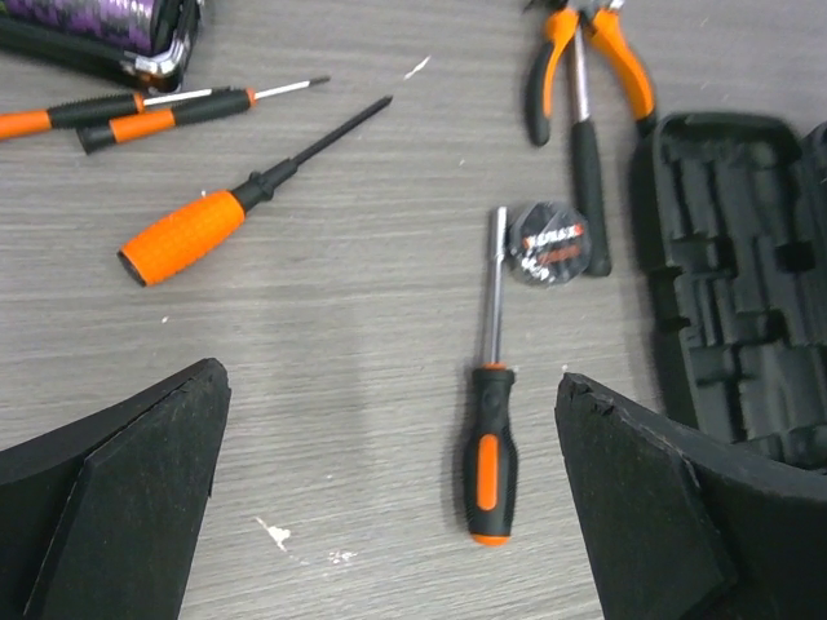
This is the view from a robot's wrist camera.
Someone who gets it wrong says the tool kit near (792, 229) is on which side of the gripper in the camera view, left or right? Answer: left
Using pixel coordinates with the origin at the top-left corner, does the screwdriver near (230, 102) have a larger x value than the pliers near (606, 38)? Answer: no
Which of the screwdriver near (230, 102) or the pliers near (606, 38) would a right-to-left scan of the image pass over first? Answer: the pliers
